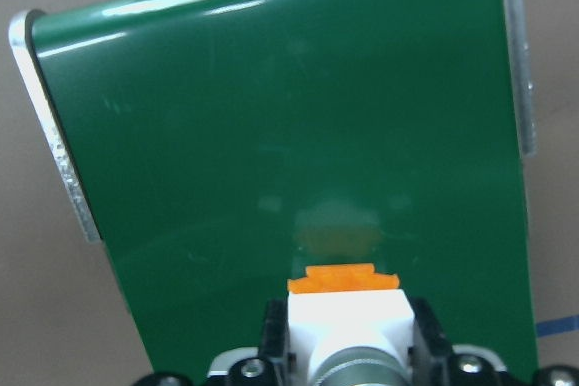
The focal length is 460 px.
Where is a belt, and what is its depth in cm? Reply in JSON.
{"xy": [286, 118], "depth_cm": 15.3}
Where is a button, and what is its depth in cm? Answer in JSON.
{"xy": [347, 318], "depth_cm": 13.2}
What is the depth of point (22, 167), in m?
0.23
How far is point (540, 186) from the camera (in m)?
0.24
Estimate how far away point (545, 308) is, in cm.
25.6
